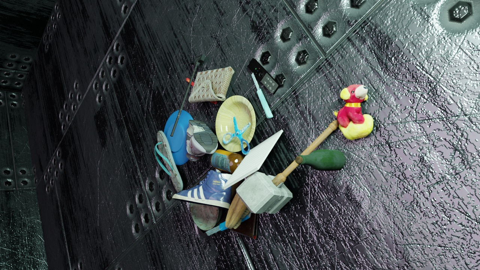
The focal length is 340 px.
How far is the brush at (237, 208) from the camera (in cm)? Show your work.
Opposite edges: (243, 200), (228, 228)
Physical span across the view ≈ 9.8 cm
Span in the image = √((243 − 228)² + (228 − 200)²) = 32 px
Distance = focal length × physical span / span in the image = 340 × 9.8 / 32 = 104.1 cm
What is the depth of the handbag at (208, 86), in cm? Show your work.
Opposite edges: (188, 101), (233, 69)
Physical span across the view ≈ 19.5 cm
Span in the image = √((233 − 188)² + (101 − 69)²) = 55 px
Distance = focal length × physical span / span in the image = 340 × 19.5 / 55 = 120.5 cm
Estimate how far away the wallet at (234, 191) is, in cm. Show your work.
Opposite edges: (243, 179), (229, 204)
Physical span across the view ≈ 9.4 cm
Span in the image = √((243 − 229)² + (204 − 179)²) = 29 px
Distance = focal length × physical span / span in the image = 340 × 9.4 / 29 = 110.2 cm
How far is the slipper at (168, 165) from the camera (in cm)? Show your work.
Opposite edges: (158, 131), (179, 191)
Physical span across the view ≈ 25.8 cm
Span in the image = √((179 − 158)² + (191 − 131)²) = 64 px
Distance = focal length × physical span / span in the image = 340 × 25.8 / 64 = 137.1 cm
